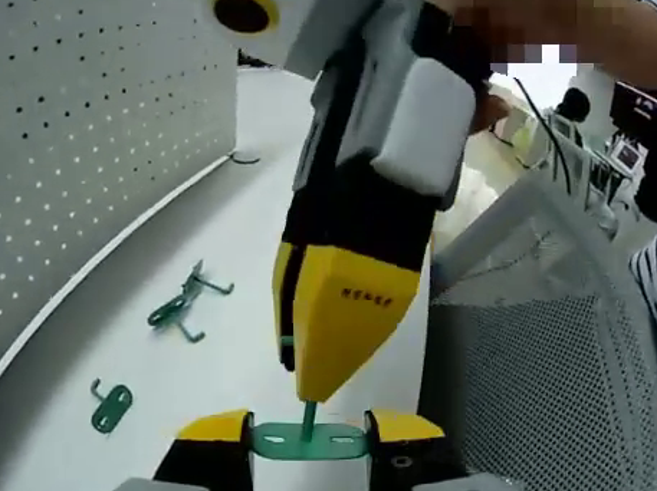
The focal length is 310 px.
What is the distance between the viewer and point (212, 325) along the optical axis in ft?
0.825

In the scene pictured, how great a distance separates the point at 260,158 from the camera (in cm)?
53.0

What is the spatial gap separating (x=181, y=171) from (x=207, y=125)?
0.289ft

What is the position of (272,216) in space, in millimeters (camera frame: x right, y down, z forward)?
(-73, -39, 391)

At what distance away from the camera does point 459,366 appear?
0.251 m

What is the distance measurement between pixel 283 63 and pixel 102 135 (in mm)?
254

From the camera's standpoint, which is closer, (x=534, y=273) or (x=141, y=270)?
(x=534, y=273)

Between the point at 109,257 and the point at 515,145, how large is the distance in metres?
4.681

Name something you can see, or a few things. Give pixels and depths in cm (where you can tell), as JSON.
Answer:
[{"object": "flat green plate", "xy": [309, 447], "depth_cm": 9.0}, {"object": "mesh chair", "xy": [548, 339]}, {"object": "white worktop", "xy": [220, 284], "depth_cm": 29.0}, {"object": "small green hook", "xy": [108, 402], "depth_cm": 15.7}, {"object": "white pegboard", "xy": [17, 152]}]

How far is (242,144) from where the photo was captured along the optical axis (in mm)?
579

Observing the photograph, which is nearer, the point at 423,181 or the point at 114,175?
the point at 423,181

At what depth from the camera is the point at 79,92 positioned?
0.627ft

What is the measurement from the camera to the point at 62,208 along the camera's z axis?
217mm

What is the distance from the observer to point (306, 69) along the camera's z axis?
12.1 centimetres

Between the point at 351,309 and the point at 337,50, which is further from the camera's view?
the point at 337,50

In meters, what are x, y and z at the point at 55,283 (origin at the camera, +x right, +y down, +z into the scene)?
(-0.287, 0.034, 0.222)

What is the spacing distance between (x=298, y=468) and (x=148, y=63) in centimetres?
42.8

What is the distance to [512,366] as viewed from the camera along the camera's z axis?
0.204 metres
